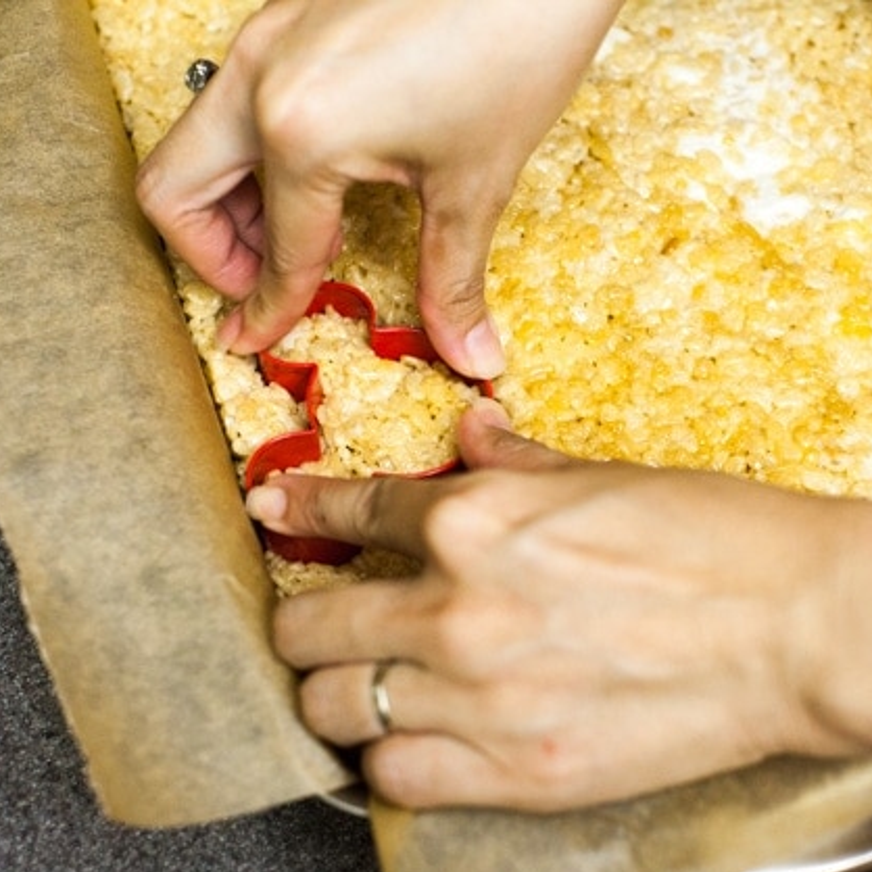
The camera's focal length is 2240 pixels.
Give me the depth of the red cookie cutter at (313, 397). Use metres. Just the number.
0.594
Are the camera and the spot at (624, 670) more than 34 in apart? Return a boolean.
False
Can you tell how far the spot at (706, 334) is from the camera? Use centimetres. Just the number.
61.5
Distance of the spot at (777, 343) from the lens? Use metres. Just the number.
0.616
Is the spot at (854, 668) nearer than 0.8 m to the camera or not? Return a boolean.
True
